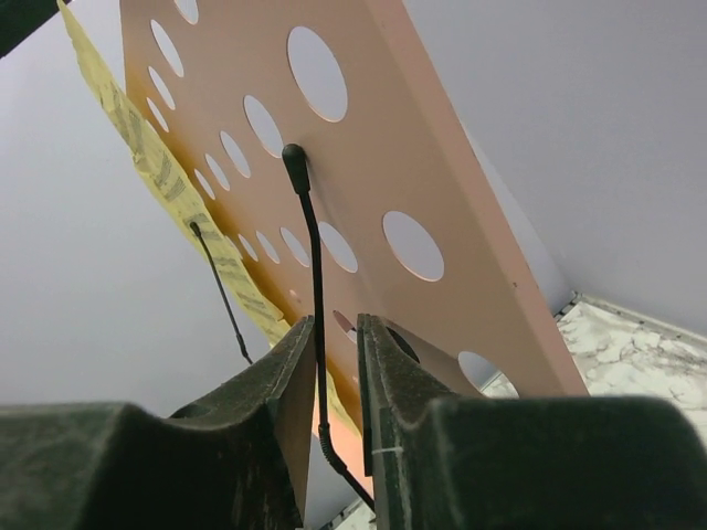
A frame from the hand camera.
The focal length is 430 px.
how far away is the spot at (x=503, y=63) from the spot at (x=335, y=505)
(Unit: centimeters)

86.2 cm.

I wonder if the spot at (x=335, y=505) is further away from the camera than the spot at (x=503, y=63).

Yes.

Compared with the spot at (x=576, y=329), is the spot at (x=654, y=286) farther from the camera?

No.

